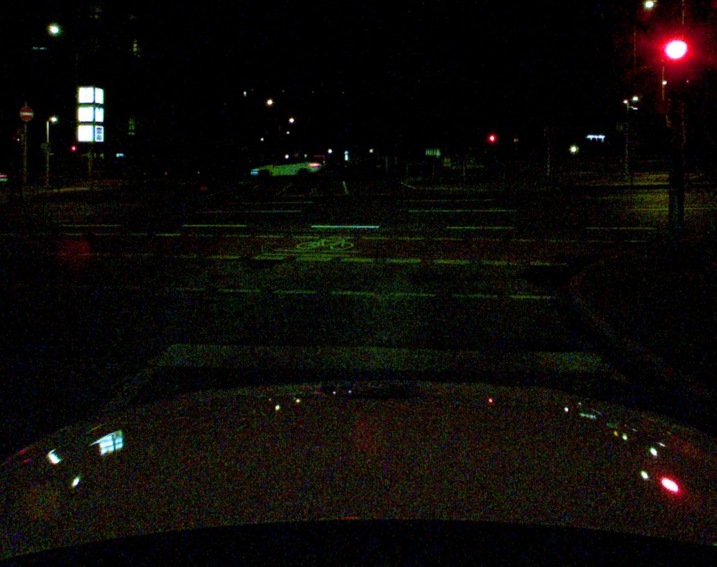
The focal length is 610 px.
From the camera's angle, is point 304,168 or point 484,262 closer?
point 484,262

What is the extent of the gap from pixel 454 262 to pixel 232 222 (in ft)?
22.7

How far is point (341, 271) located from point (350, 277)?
1.27 ft

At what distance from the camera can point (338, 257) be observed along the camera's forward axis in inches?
372

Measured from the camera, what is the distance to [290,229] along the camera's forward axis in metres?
13.0

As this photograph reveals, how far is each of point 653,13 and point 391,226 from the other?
145 feet

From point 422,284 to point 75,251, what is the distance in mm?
5992

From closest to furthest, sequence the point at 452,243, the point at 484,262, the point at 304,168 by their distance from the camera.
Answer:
the point at 484,262
the point at 452,243
the point at 304,168

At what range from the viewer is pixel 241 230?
505 inches

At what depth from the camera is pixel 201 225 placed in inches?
543

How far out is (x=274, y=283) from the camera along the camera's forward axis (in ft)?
25.3

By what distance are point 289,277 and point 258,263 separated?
1.07 m

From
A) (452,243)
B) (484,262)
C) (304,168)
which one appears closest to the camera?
(484,262)

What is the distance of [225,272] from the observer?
8158mm

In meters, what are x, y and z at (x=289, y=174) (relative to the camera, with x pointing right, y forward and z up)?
(-4.66, 39.71, 7.03)

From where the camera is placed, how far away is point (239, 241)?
11.1m

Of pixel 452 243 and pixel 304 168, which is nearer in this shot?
pixel 452 243

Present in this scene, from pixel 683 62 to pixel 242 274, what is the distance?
22.0ft

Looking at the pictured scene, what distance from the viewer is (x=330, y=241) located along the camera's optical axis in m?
11.0

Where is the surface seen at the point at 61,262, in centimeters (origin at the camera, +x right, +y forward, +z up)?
(-439, 906, 30)

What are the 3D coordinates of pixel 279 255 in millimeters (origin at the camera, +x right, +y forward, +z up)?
(-1247, 9571, 425)

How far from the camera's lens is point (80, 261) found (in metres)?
9.14
